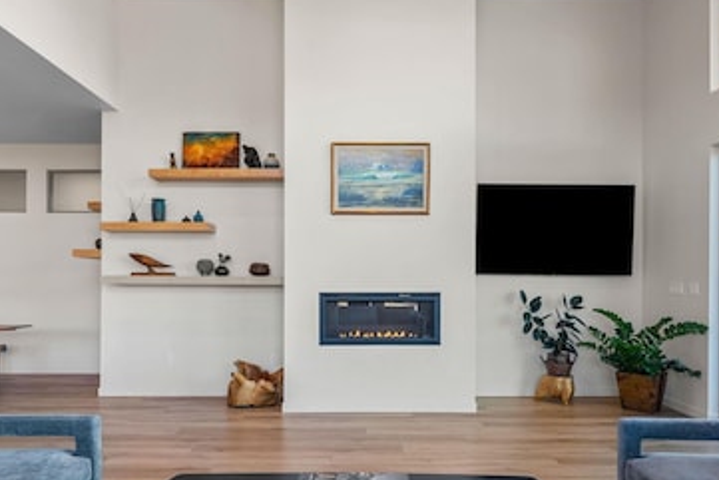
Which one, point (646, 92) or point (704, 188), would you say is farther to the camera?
point (646, 92)

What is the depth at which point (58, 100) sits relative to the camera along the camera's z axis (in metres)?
5.55

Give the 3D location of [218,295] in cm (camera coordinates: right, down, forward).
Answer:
(-137, 56, 581)

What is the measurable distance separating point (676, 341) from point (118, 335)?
5.10 meters

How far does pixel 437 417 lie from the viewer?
4.84m

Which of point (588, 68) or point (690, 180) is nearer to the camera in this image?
point (690, 180)

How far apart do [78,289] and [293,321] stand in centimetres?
331

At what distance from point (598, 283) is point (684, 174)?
1.26m

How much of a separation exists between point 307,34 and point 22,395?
4.29 metres

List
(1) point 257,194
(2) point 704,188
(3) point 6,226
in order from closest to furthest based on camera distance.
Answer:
(2) point 704,188 < (1) point 257,194 < (3) point 6,226

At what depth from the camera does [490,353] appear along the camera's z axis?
5.80m

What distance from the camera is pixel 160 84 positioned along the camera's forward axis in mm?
5917

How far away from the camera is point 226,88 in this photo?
19.4ft

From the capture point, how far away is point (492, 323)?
5.83 meters

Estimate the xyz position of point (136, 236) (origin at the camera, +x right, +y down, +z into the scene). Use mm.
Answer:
(-2137, -19, 5820)

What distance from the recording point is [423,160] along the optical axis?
17.2 feet

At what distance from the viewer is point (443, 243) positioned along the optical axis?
5.22m

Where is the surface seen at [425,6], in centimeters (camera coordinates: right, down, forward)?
(57, -198, 534)

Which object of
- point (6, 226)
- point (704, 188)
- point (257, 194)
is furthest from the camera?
point (6, 226)

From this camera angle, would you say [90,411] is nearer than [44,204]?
Yes

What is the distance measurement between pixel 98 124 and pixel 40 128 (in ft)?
2.36

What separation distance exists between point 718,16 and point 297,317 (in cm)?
415

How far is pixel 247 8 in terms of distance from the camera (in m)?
5.99
